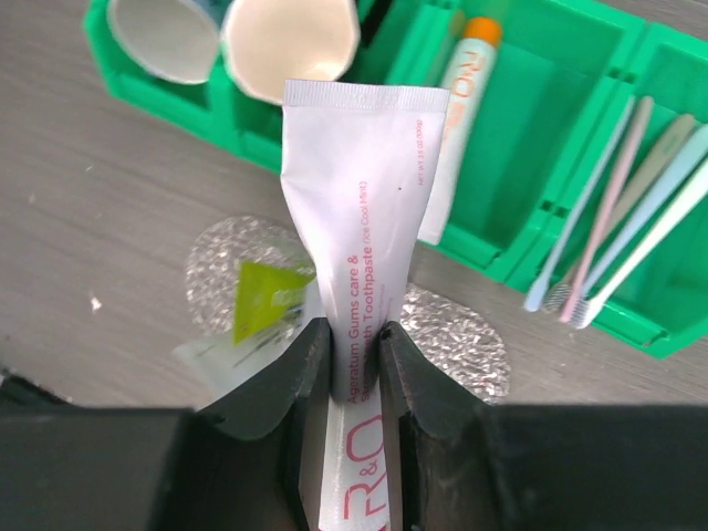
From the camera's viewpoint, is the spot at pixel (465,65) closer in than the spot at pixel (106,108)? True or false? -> true
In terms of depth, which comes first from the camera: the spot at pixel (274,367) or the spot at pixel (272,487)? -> the spot at pixel (272,487)
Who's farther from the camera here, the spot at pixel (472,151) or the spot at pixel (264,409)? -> the spot at pixel (472,151)
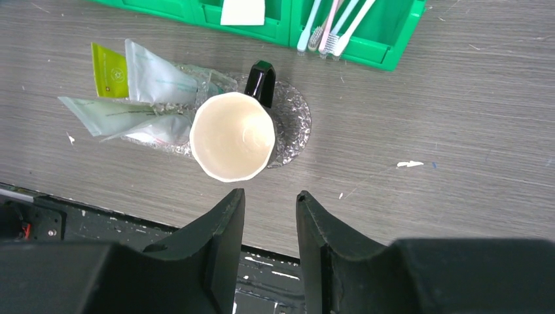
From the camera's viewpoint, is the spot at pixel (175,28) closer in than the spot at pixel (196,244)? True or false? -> false
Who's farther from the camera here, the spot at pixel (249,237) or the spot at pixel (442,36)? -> the spot at pixel (249,237)
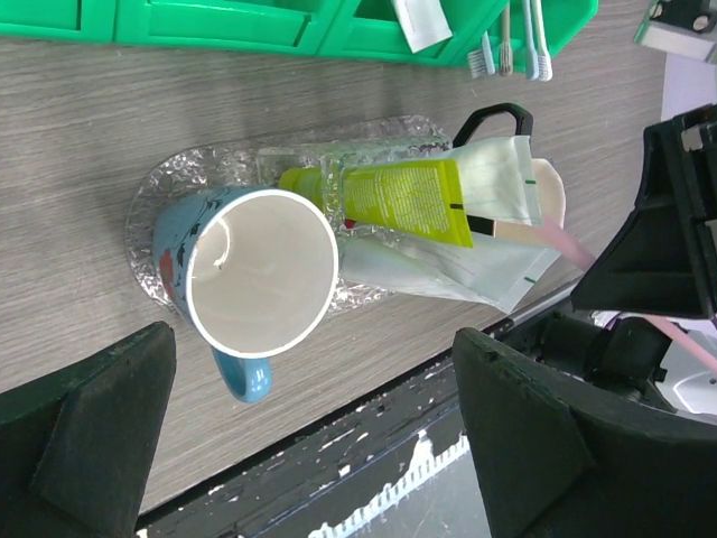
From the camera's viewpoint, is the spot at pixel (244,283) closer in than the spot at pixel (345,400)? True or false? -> true
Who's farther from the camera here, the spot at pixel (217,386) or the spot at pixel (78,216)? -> the spot at pixel (217,386)
